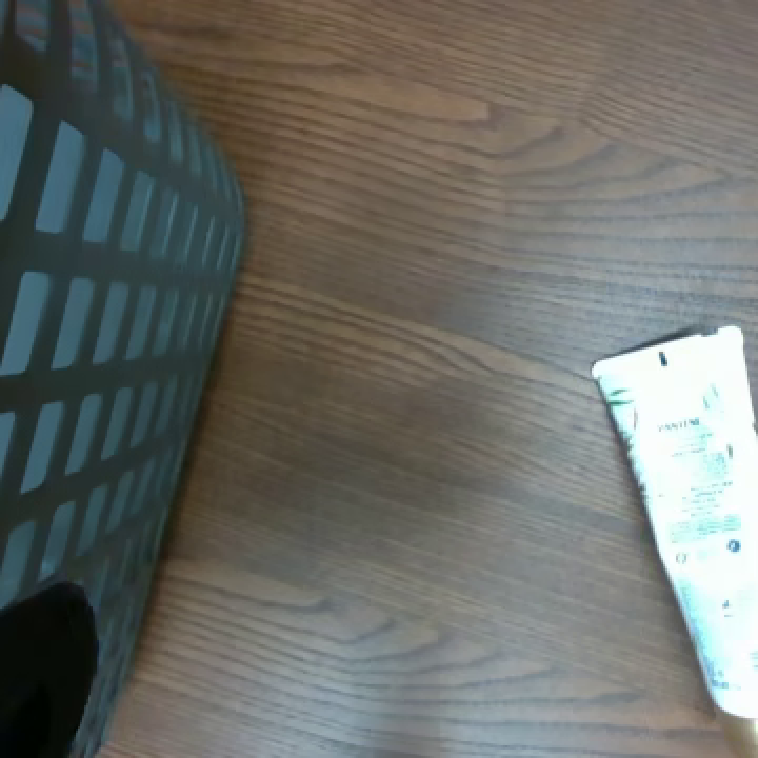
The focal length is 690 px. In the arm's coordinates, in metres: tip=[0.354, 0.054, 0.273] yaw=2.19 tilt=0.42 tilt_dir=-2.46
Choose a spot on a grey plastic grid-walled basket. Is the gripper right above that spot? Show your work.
Grey plastic grid-walled basket: at (32, 382)
Spot straight below the gripper: (454, 422)
Gap right in the picture ≈ -0.108 m
Gap up in the picture ≈ 0.029 m
Picture right, in the arm's axes = (cos(yaw), sin(yaw)) = (cos(2.19), sin(2.19)) = (-0.580, 0.814)
Picture up, in the arm's axes = (-sin(yaw), cos(yaw)) = (-0.814, -0.580)
Move = gap right * picture right + gap up * picture up = -0.108 * (-0.580, 0.814) + 0.029 * (-0.814, -0.580) = (0.039, -0.105) m
Target = tip + move = (0.354, 0.054) + (0.039, -0.105) = (0.393, -0.051) m
Length of the move = sqrt(0.039^2 + (-0.105)^2) = 0.112 m
Lined up (within 0.02 m)? 0.112 >= 0.02, so no
